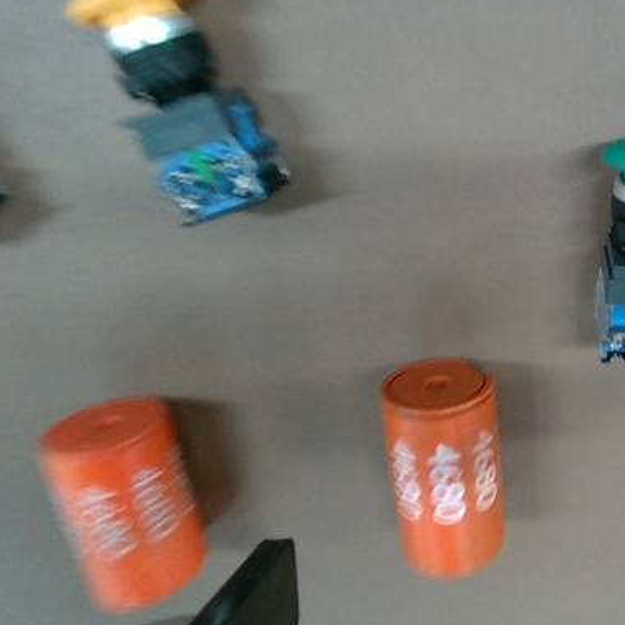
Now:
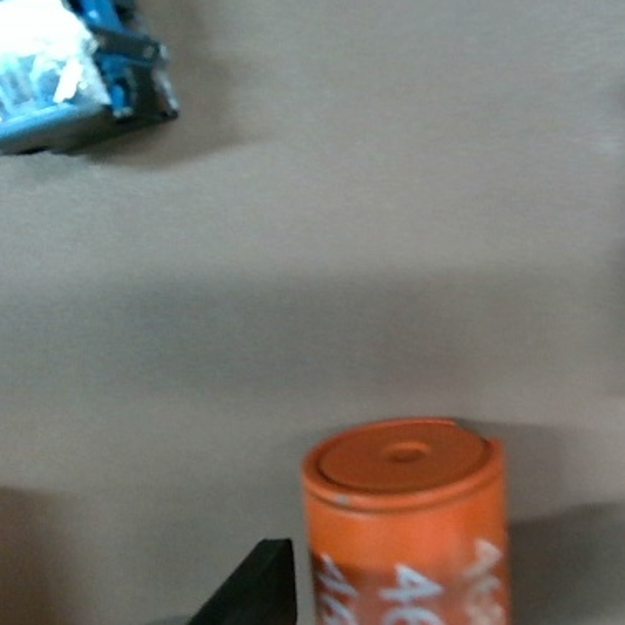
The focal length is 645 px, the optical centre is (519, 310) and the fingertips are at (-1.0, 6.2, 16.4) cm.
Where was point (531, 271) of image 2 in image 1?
[507, 272]
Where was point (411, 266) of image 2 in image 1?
[436, 269]
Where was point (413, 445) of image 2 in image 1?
[443, 377]
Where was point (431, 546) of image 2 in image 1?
[455, 436]
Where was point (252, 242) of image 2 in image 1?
[340, 257]
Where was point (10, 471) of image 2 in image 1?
[202, 392]
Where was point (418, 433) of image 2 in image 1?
[446, 369]
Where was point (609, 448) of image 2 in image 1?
[557, 376]
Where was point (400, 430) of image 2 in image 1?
[435, 367]
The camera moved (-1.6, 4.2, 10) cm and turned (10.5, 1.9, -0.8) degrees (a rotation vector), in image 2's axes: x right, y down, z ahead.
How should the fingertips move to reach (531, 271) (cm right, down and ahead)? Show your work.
Match in image 1: (507, 272)
Lens distortion: small
With the camera's turn undone = (507, 272) rotated by (-10.5, -1.9, 0.8) degrees = (485, 390)
Parallax in y = 390 − 271 = 119 px
Pixels from centre = 390 − 310 = 80 px
Depth = (focal length × move down − pixels from centre × move ahead) / parallax = (645 × 4.2 − 80 × 10) / 119 = (2709 − 800) / 119 = 1909 / 119 = 16.0 cm
Right of the camera = (x − centre x) × depth / focal length = (531 − 519) × 16.0 / 645 = 0.3 cm
Down from the camera = (y − centre y) × depth / focal length = (271 − 310) × 16.0 / 645 = -1.0 cm
Offset = (right, down, depth) − fingertips = (0.3, -1.0, 16.0) − (-1.0, 6.2, 16.4) = (1.3, -7.2, -0.4) cm
Between the fingers? no
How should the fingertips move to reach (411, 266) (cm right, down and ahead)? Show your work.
Match in image 1: (436, 269)
Lens distortion: small
With the camera's turn undone = (436, 269) rotated by (-10.5, -1.9, 0.8) degrees = (413, 386)
Parallax in y = 386 − 266 = 120 px
Pixels from centre = 386 − 310 = 76 px
Depth = (focal length × move down − pixels from centre × move ahead) / parallax = (645 × 4.2 − 76 × 10) / 120 = (2709 − 760) / 120 = 1949 / 120 = 16.2 cm
Right of the camera = (x − centre x) × depth / focal length = (411 − 519) × 16.2 / 645 = -2.7 cm
Down from the camera = (y − centre y) × depth / focal length = (266 − 310) × 16.2 / 645 = -1.1 cm
Offset = (right, down, depth) − fingertips = (-2.7, -1.1, 16.2) − (-1.0, 6.2, 16.4) = (-1.7, -7.3, -0.2) cm
Between the fingers? no
